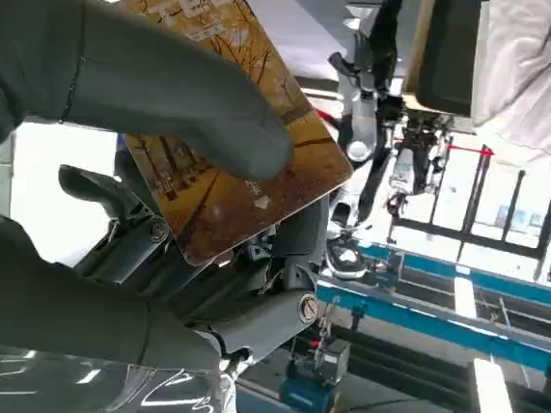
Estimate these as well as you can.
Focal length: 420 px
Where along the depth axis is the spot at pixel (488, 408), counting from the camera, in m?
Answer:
2.712 m
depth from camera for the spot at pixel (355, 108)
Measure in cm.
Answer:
175.2 cm
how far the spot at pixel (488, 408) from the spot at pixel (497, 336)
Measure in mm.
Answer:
1383 mm
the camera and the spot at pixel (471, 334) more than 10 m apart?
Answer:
Nope
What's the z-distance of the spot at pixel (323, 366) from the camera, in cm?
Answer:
214.1 cm
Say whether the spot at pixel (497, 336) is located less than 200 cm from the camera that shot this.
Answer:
Nope
